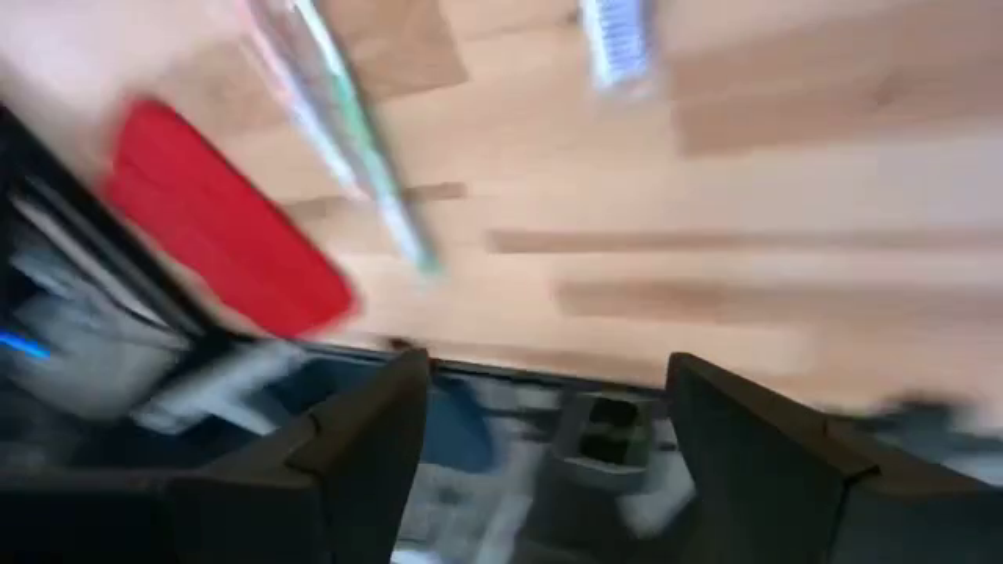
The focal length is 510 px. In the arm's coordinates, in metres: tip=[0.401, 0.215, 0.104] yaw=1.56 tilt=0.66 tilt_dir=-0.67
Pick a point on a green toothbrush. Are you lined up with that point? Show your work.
Green toothbrush: pixel (354, 116)
Going straight down, the gripper lands at: (669, 117)
Error right in the picture: about -0.136 m
Error up in the picture: about -0.032 m
Picture right, in the arm's axes = (cos(yaw), sin(yaw)) = (cos(1.56), sin(1.56)) = (0.011, 1.000)
Picture up, in the arm's axes = (-sin(yaw), cos(yaw)) = (-1.000, 0.011)
Move = error right * picture right + error up * picture up = -0.136 * (0.011, 1.000) + (-0.032) * (-1.000, 0.011) = (0.031, -0.136) m
New position = tip + move = (0.401, 0.215) + (0.031, -0.136) = (0.432, 0.079) m
Distance to move = sqrt(0.031^2 + (-0.136)^2) = 0.139 m
Lined up (within 0.02 m)? 0.139 >= 0.02, so no
